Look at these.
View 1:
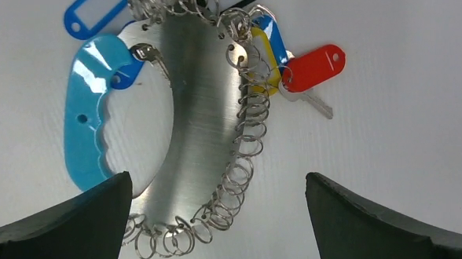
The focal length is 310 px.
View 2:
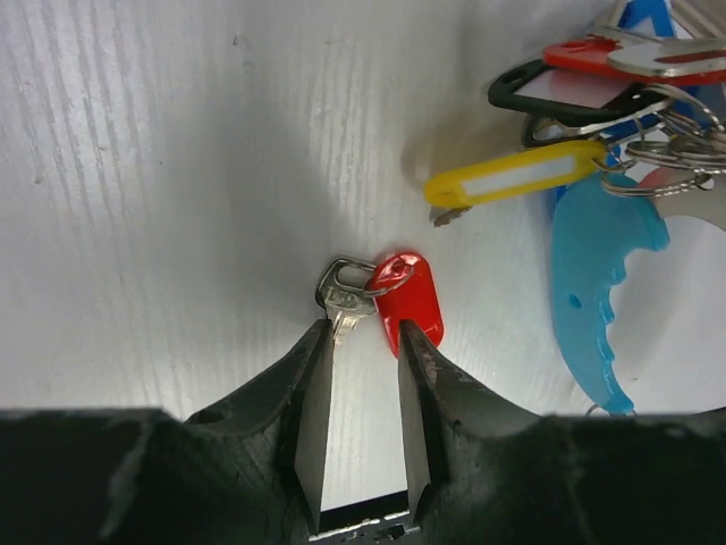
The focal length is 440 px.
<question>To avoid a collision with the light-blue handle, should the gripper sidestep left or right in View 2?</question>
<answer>left</answer>
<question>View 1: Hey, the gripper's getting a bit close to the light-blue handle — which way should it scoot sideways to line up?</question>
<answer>left</answer>
